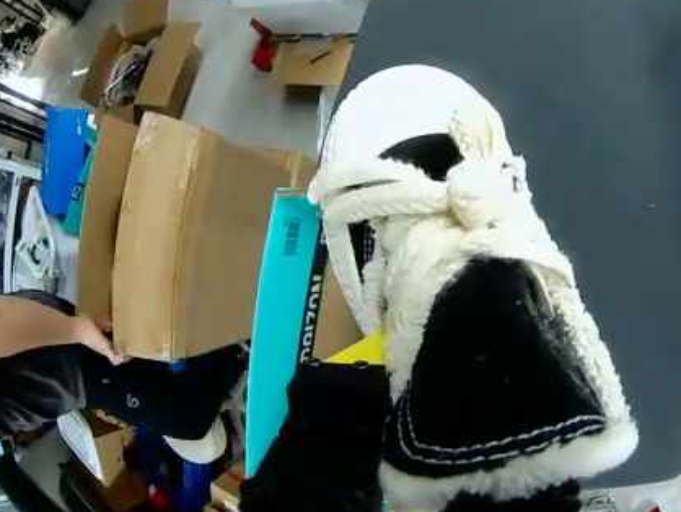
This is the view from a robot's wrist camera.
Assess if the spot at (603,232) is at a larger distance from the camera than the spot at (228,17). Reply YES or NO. NO
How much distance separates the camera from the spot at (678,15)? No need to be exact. 25 cm
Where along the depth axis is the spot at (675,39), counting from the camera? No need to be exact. 26 cm
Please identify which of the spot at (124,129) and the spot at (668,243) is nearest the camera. the spot at (668,243)
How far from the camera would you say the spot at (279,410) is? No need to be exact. 39 cm
